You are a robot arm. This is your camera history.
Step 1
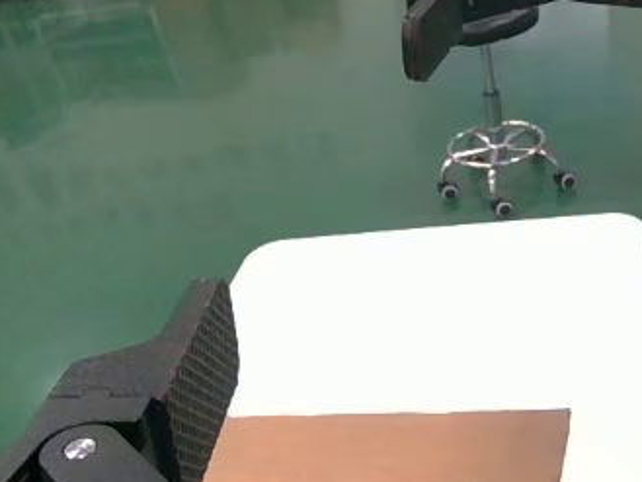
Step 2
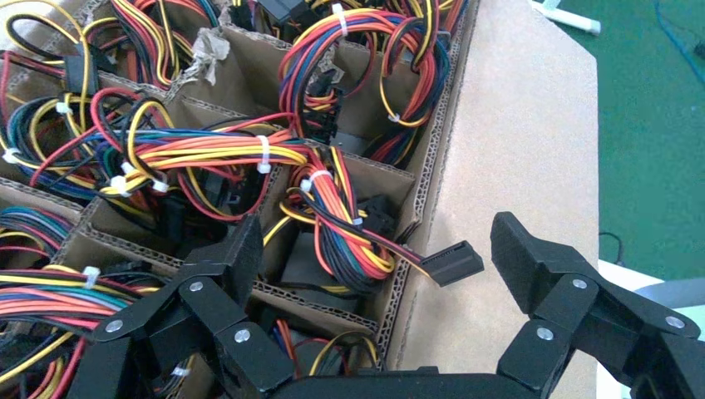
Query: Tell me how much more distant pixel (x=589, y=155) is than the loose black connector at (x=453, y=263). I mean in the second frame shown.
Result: 0.3 feet
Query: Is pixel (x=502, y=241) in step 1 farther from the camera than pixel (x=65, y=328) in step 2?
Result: yes
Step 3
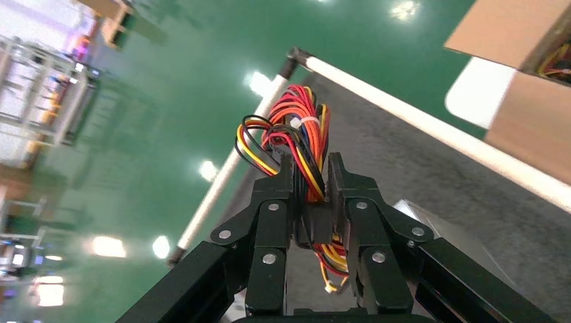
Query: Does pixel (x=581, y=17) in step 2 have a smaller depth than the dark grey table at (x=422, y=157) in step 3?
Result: no
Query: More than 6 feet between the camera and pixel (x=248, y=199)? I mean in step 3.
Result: no
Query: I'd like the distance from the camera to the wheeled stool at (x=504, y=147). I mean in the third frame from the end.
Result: 7.3 feet
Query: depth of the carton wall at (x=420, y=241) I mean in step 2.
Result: 0.6 feet
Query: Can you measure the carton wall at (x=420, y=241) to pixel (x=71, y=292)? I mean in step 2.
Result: 0.5 feet
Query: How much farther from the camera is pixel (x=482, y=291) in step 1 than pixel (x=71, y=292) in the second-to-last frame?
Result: 2.7 feet
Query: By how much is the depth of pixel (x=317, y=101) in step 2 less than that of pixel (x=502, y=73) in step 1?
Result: 8.2 feet
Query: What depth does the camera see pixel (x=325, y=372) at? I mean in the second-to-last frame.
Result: 0.6 feet
